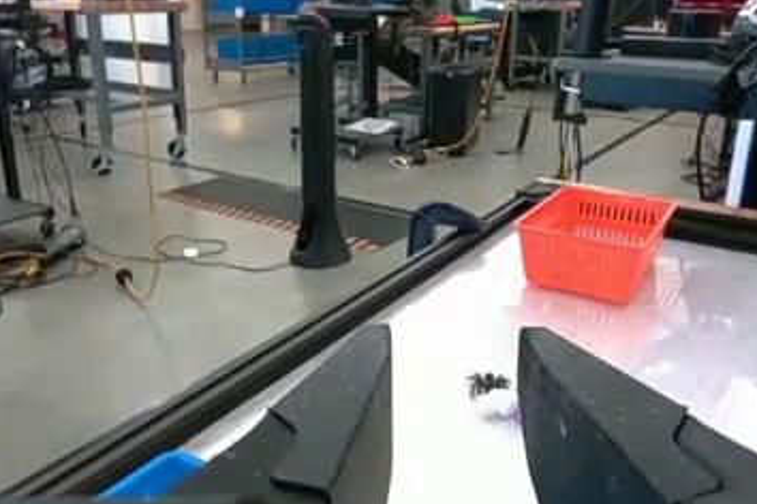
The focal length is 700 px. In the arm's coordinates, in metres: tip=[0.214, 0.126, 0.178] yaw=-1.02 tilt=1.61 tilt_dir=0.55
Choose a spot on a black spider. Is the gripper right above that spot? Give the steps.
Black spider: pixel (486, 381)
Going straight down, the gripper lands: below the picture
Gap right in the picture ≈ 0.048 m
Gap up in the picture ≈ 0.298 m
Picture right, in the arm's axes = (cos(yaw), sin(yaw)) = (cos(-1.02), sin(-1.02)) = (0.523, -0.852)
Picture up, in the arm's axes = (-sin(yaw), cos(yaw)) = (0.852, 0.523)
Move = gap right * picture right + gap up * picture up = 0.048 * (0.523, -0.852) + 0.298 * (0.852, 0.523) = (0.279, 0.115) m
Goal = tip + move = (0.214, 0.126) + (0.279, 0.115) = (0.493, 0.241) m
Distance to move = sqrt(0.279^2 + 0.115^2) = 0.302 m
Lined up (within 0.02 m)? 0.302 >= 0.02, so no
